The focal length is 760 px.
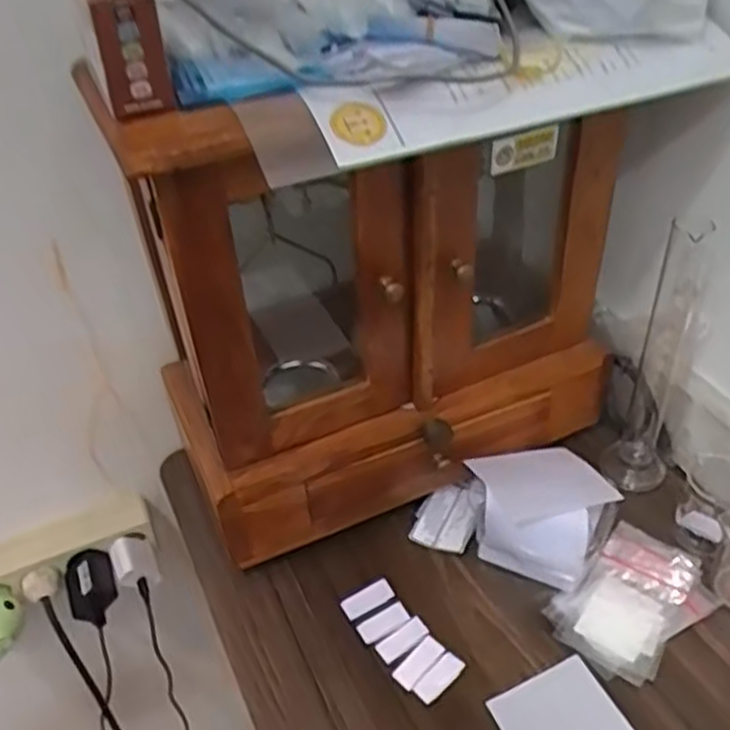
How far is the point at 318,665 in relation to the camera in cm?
60.6

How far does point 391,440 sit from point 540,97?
30.1 centimetres

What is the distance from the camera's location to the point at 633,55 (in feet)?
1.606

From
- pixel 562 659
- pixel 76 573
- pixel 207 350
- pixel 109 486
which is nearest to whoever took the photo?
pixel 207 350

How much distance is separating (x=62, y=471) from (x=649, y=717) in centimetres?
62.2

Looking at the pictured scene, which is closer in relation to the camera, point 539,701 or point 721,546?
point 539,701

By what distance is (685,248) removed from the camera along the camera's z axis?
607mm

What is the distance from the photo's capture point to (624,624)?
604 mm

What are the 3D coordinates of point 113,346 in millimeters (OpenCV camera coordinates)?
(-240, -18, 726)

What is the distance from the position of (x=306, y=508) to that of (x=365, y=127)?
328 mm

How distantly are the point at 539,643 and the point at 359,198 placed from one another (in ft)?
1.226

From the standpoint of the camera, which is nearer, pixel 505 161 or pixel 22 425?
pixel 505 161

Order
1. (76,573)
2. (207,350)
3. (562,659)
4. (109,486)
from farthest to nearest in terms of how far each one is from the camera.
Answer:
1. (109,486)
2. (76,573)
3. (562,659)
4. (207,350)

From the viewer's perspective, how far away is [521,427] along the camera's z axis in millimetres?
698

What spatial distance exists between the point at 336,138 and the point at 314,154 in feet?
0.049

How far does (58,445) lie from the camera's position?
2.692ft

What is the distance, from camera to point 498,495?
0.621 m

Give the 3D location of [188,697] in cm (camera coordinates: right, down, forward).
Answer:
(-22.9, 43.1, 98.7)

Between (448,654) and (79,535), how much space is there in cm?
40.5

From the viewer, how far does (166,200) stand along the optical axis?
17.49 inches

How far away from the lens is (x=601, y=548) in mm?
650

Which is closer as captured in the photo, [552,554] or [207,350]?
[207,350]

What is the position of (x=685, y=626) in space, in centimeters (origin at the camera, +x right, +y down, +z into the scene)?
(25.3, 20.7, 60.2)
